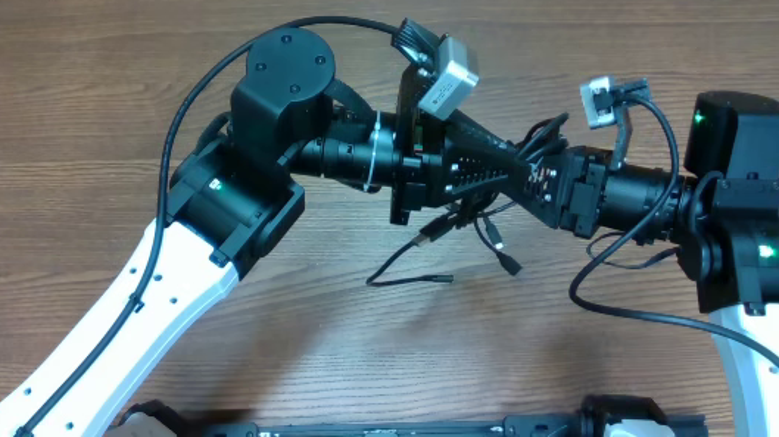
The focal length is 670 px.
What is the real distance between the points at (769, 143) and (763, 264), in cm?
9.0
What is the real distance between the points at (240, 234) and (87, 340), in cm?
11.4
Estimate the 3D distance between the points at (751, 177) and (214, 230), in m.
0.384
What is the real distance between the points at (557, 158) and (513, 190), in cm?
5.3
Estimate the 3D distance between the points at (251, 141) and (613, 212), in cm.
30.7
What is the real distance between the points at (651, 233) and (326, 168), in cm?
27.4
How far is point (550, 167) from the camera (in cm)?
56.8
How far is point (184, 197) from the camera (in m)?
0.458
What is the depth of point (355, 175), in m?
0.498
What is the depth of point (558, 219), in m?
0.566
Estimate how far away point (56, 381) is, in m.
0.406
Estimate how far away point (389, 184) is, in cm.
50.4
